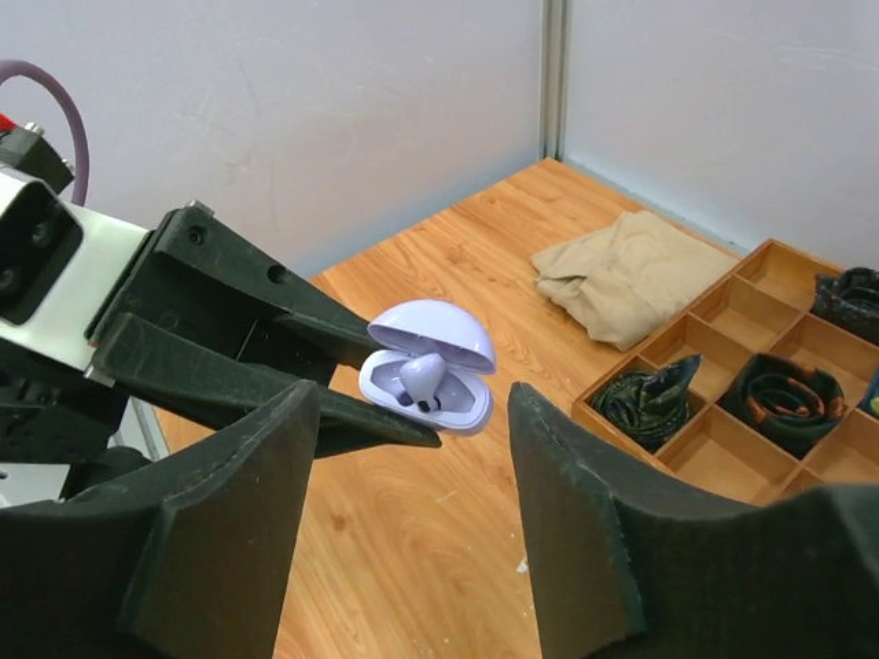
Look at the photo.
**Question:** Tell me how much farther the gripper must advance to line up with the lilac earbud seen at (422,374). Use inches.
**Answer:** The lilac earbud seen at (422,374) is 1.0 in ahead.

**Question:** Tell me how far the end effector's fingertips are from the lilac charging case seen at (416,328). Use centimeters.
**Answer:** Looks like 3.5 cm.

